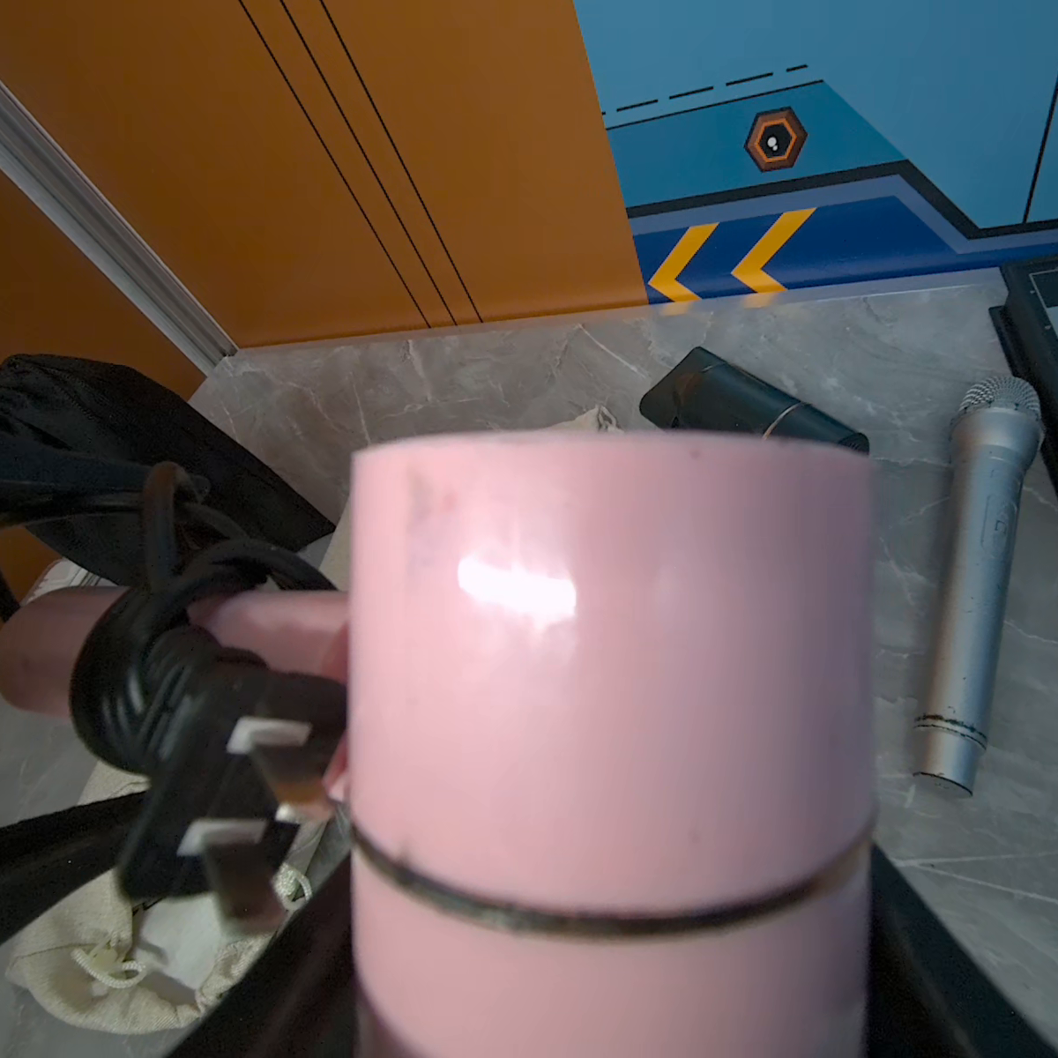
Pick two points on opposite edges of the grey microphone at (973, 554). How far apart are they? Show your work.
Real size ≈ 22.4 cm
Edges: (934, 776), (1006, 376)
Apparent size = √((1006 - 934)² + (776 - 376)²) = 406 px
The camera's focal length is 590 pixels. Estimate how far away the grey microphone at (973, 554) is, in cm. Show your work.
Distance from the camera = focal length · real size / apparent size = 590 · 22.4 / 406 = 32.6 cm
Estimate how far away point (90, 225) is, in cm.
66.8
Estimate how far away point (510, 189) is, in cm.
55.4
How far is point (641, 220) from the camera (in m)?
0.547
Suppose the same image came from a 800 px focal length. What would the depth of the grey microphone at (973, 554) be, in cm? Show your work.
Distance from the camera = focal length · real size / apparent size = 800 · 22.4 / 406 = 44.1 cm
